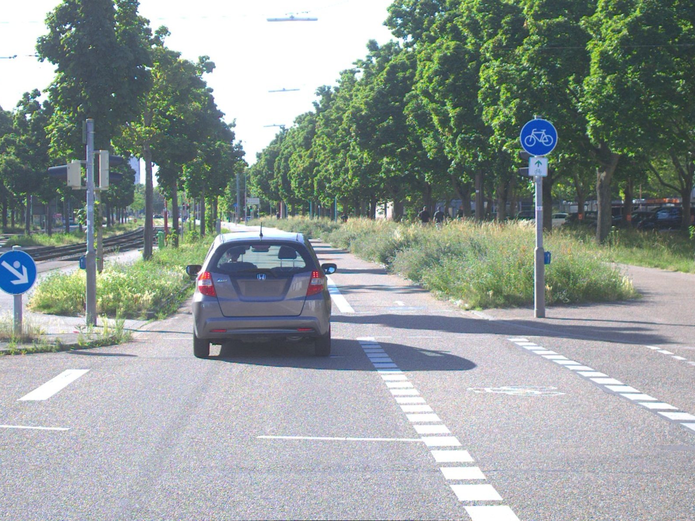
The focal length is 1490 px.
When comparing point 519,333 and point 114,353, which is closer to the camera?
point 114,353

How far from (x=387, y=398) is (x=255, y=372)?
294 centimetres

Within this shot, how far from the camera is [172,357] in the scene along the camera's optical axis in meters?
18.1

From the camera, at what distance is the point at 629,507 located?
833cm

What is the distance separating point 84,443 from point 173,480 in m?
1.84

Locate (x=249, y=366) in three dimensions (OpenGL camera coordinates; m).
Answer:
(-1.12, -1.19, -16.84)

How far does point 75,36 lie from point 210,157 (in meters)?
33.2

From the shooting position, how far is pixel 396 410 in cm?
1283

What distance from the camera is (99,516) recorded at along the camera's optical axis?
8163mm

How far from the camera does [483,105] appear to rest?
59508mm

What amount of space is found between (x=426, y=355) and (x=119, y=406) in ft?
19.2

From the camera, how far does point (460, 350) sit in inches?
745

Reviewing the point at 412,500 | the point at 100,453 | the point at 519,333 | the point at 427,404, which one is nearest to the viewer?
the point at 412,500

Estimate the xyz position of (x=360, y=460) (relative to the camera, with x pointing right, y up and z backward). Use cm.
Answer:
(9, -135, -1013)

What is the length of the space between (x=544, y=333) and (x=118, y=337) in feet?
20.5

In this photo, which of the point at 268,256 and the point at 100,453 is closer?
the point at 100,453

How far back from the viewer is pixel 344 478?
9409 mm

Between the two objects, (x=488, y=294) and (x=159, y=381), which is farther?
(x=488, y=294)

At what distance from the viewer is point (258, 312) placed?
17.0 m

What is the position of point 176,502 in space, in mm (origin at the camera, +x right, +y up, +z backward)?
(-978, -1375, -8497)

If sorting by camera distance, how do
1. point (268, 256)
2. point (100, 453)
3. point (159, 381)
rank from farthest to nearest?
1. point (268, 256)
2. point (159, 381)
3. point (100, 453)

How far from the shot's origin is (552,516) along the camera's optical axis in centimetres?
820

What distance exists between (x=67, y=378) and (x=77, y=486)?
6381 millimetres
